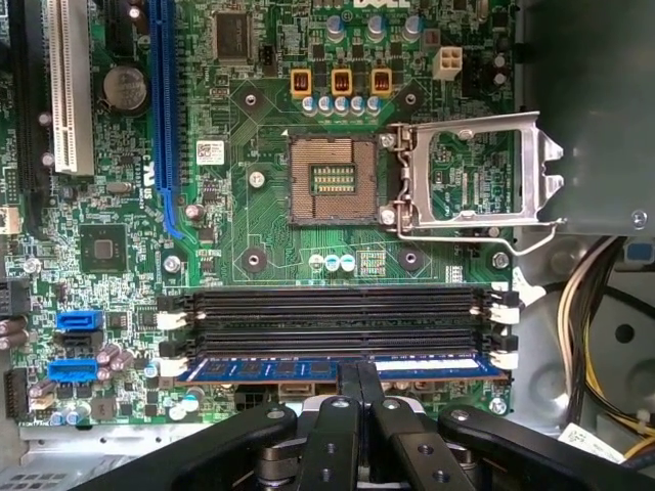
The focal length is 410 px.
Could you tell me the width of the open CPU socket at (329, 179) in cm? Tell me briefly.
=> In reality, the open CPU socket at (329, 179) is 4.0 cm wide.
what depth is the open CPU socket at (329, 179) at
(in cm) Tell me briefly.
=> The estimated depth of the open CPU socket at (329, 179) from the camera is 19.1 cm.
How far from the camera would you say the ram at (275, 369) is in cm? Tell me briefly.
=> The distance from the camera to the ram at (275, 369) is 17.6 cm.
